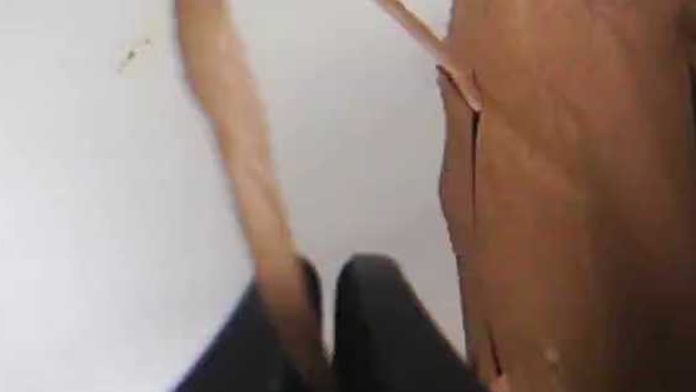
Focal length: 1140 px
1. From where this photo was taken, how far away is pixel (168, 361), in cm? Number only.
41
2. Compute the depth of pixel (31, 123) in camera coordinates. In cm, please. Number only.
46
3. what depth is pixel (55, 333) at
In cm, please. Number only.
42
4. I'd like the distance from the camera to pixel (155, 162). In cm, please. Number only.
45
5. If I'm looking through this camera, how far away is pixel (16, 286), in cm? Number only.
43
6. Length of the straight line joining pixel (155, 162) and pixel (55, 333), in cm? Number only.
7
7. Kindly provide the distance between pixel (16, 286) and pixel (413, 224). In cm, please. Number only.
15
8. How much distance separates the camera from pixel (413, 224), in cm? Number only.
43
